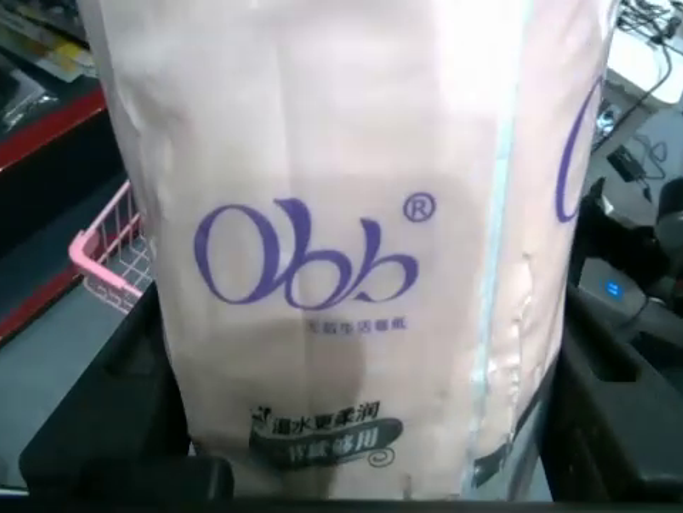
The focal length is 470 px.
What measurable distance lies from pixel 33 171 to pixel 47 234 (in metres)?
0.285

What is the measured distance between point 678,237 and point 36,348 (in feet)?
5.549

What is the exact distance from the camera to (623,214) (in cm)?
156.1

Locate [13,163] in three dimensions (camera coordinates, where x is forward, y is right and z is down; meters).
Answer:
(0.794, -0.583, -0.166)

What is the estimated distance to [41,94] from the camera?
0.819 m

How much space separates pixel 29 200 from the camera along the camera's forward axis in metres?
0.927

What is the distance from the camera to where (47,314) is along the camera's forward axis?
3.666 feet

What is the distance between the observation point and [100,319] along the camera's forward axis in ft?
3.800

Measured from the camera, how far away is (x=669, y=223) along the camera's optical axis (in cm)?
132.0

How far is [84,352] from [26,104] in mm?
598

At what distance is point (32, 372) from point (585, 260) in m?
1.485

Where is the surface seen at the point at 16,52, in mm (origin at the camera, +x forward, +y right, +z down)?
(839, -611, -384)

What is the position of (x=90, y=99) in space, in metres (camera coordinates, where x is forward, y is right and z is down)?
(0.875, -0.487, -0.305)

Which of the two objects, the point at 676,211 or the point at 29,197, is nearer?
the point at 29,197

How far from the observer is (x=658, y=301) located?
56.76 inches

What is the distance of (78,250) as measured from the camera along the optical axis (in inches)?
20.05

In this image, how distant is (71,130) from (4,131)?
0.373ft

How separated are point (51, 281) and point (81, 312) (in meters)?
0.123

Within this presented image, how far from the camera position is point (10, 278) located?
1.033 metres
